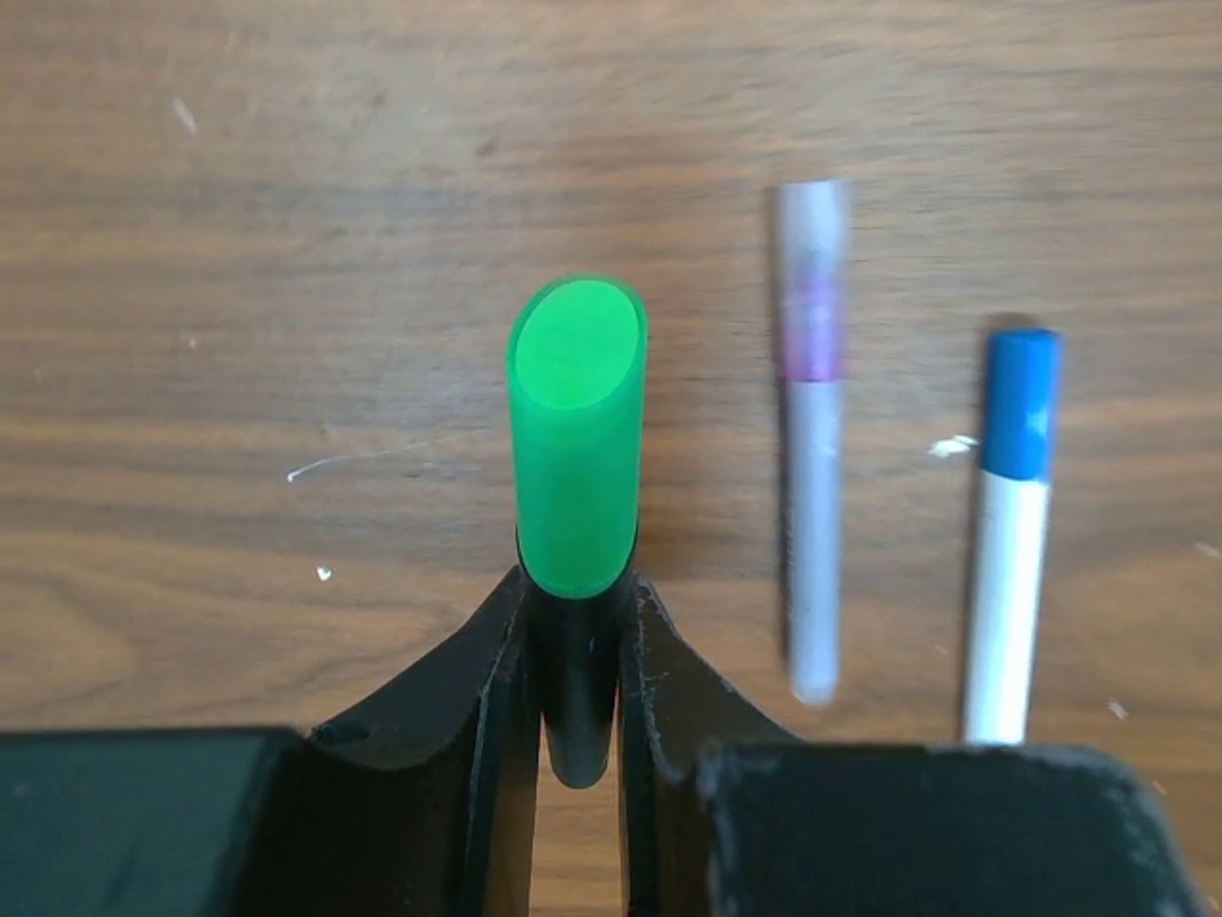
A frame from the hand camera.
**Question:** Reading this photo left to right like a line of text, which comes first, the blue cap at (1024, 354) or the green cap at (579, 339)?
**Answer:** The green cap

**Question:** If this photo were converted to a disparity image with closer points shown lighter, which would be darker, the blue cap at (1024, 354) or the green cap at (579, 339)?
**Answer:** The blue cap

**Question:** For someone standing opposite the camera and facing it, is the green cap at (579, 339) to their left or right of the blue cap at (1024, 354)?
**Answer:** Right

